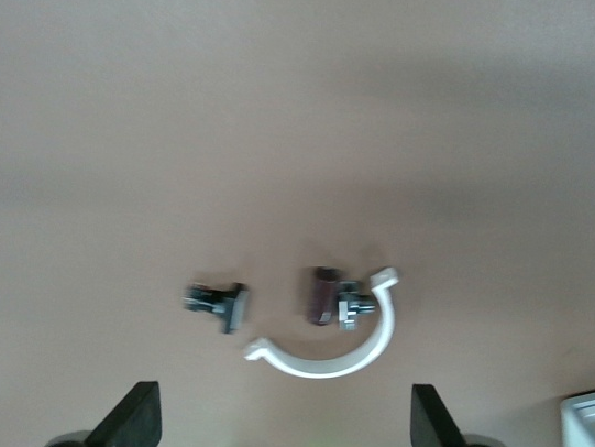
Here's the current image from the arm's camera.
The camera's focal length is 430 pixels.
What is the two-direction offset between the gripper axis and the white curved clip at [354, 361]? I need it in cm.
right by 6.1 centimeters, down by 11.0 centimeters

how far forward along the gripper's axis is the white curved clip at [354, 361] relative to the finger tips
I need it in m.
0.348 meters

